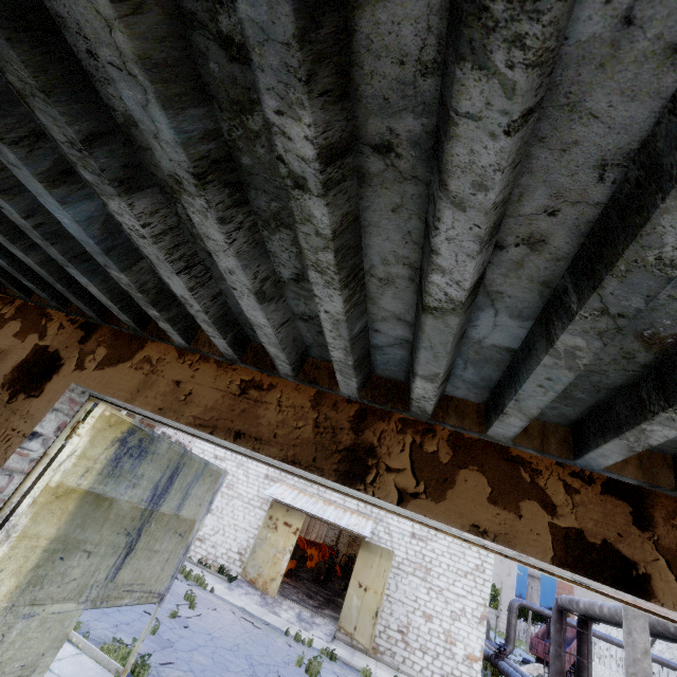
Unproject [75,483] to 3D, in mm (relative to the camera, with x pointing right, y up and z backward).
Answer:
(-2484, -1375, -3199)

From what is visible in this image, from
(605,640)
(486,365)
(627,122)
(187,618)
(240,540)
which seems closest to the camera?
(627,122)

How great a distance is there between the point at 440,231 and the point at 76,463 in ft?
12.4

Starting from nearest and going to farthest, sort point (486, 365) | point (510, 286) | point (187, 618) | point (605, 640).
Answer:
point (510, 286), point (486, 365), point (187, 618), point (605, 640)

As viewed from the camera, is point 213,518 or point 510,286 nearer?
point 510,286

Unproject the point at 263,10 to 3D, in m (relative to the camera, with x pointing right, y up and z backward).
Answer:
(-0.17, 0.75, -0.78)

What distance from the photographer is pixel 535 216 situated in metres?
1.11

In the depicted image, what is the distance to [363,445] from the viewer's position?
2416 millimetres

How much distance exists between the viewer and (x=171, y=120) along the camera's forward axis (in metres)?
1.12

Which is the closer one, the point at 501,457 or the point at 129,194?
the point at 129,194

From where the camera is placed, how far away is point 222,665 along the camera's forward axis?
29.3 ft

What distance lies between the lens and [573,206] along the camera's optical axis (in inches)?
41.3

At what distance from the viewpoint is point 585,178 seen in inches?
38.3

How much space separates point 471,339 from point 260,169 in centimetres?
127

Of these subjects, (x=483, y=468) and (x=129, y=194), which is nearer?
(x=129, y=194)

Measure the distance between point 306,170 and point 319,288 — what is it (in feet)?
1.90

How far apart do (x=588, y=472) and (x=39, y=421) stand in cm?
417

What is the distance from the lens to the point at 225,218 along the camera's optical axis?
1465mm

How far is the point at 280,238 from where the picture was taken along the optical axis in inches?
64.8

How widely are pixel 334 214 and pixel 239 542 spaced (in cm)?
2199

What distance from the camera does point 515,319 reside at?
1533 mm

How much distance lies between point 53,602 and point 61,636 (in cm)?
47

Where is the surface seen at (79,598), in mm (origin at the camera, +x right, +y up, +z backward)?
(-2638, -2649, -3453)
